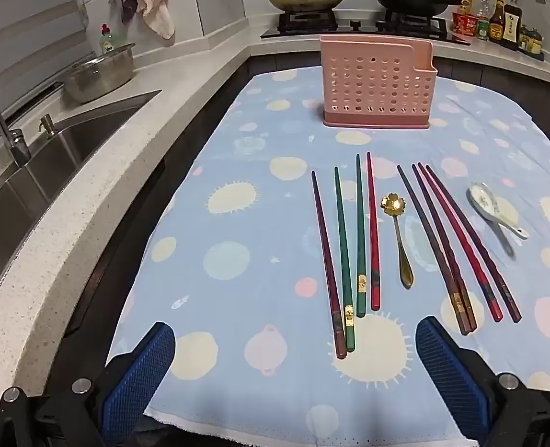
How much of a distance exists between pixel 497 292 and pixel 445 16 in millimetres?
1473

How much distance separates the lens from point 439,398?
165mm

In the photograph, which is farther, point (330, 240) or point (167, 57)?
point (167, 57)

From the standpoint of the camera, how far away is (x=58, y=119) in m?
0.679

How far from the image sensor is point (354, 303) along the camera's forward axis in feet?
0.781

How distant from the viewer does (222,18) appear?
3.078 ft

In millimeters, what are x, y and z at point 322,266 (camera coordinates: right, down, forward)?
(44, 40, 271)

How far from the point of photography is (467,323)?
0.200 meters

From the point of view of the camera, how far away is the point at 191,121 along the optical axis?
1.738 ft

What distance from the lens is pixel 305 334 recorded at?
0.738ft

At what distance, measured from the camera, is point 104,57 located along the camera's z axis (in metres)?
0.637

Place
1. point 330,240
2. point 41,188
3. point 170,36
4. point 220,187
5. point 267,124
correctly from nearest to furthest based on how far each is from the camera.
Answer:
point 330,240
point 220,187
point 267,124
point 41,188
point 170,36

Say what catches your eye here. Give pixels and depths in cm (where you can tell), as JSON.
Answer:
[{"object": "white ceramic spoon", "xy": [496, 212], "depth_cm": 28.0}, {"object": "gold flower spoon", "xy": [400, 240], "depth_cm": 27.8}, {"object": "pink perforated utensil holder", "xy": [376, 85], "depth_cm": 39.3}, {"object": "blue spotted cloth", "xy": [245, 212], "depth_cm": 33.8}, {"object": "metal pot", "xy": [101, 73], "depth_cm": 65.9}, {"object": "steel sink", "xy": [29, 192]}]

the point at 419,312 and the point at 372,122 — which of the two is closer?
the point at 419,312

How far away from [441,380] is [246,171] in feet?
1.152

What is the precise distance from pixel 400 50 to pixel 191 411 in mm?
493

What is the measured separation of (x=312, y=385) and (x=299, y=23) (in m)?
1.173

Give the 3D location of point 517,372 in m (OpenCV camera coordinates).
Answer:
(0.199, 0.122, 0.158)
